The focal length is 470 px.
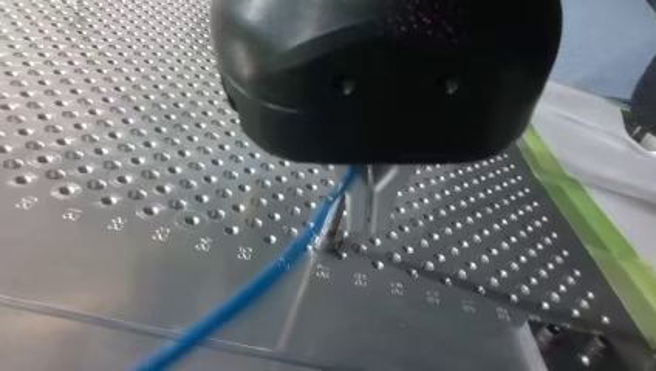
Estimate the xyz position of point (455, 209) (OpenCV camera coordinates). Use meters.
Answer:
(0.086, 0.007, 0.330)

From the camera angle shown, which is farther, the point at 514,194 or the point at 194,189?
the point at 514,194

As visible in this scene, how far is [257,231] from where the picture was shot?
246 millimetres

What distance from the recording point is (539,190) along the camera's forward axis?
0.398 metres

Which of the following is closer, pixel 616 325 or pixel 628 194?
pixel 616 325

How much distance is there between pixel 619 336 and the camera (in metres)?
0.266

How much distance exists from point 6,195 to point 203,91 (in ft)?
0.574

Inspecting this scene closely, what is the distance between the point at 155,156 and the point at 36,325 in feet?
0.422

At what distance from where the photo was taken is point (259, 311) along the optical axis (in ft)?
0.666

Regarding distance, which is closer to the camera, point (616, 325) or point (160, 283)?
point (160, 283)

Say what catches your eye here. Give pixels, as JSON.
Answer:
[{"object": "blue cable", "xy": [248, 291]}]

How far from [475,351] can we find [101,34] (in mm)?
375

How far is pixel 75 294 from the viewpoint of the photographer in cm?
18.2

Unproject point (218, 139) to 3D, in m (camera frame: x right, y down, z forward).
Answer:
(-0.075, -0.040, 0.309)

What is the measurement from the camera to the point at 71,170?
0.240 meters

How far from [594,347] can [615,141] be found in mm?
530

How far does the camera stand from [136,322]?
181 mm

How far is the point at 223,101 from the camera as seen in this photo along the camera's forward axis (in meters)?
0.358
